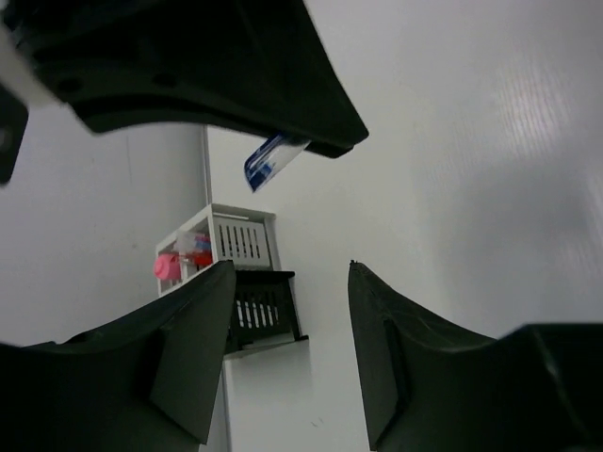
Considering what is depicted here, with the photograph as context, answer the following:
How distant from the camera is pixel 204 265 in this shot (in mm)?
585

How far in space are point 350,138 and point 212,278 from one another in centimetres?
8.0

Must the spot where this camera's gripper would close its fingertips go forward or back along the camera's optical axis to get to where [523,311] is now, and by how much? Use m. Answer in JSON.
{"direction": "forward", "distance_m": 0.212}

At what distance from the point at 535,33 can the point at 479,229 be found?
0.21m

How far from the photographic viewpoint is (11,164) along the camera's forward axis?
0.16 m

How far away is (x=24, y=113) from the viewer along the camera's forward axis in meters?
0.16

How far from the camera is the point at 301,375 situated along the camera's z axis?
560 millimetres

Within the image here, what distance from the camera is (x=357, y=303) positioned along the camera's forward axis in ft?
0.43

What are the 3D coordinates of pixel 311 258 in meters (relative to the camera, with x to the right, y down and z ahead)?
(0.010, 0.050, 0.569)

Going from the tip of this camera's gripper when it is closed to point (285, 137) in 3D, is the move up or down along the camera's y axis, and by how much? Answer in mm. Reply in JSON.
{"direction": "up", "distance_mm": 57}

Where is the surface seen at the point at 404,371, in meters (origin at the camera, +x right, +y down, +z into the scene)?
(0.019, 0.028, 0.070)

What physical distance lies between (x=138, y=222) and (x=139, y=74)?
0.66 metres

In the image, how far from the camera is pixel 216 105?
0.487 ft

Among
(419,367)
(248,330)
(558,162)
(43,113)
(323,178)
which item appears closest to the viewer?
(419,367)

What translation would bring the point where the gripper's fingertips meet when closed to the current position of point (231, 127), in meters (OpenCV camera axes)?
(-0.027, -0.064, 0.021)

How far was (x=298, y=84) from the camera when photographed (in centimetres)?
15.0

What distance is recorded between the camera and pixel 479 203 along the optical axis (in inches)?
15.77

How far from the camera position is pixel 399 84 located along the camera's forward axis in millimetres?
486

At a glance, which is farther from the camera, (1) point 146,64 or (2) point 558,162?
(2) point 558,162

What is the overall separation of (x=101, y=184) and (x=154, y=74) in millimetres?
662

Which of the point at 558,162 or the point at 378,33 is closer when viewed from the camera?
the point at 558,162

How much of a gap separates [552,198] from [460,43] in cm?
21.2

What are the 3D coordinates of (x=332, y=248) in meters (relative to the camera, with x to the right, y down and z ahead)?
(0.040, 0.032, 0.542)

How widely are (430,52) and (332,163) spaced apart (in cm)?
19.6

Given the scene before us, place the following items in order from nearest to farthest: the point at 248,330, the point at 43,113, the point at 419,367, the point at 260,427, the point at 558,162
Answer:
1. the point at 419,367
2. the point at 558,162
3. the point at 248,330
4. the point at 260,427
5. the point at 43,113

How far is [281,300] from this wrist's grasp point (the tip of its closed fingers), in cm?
42.7
